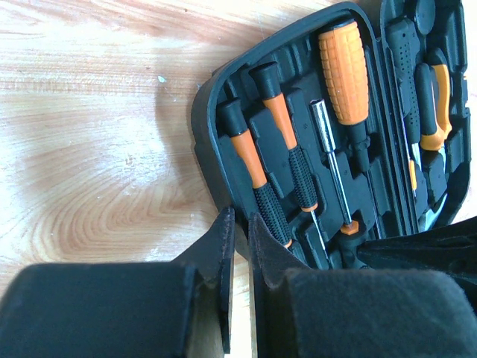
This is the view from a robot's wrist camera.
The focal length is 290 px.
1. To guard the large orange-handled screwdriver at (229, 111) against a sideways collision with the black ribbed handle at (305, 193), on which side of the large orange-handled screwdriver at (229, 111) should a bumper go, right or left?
right
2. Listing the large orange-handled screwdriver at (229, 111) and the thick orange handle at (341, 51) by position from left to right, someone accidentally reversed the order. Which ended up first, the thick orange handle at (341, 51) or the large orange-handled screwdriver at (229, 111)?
the thick orange handle
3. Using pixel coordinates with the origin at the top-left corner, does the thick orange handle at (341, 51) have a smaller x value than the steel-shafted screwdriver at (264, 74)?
no
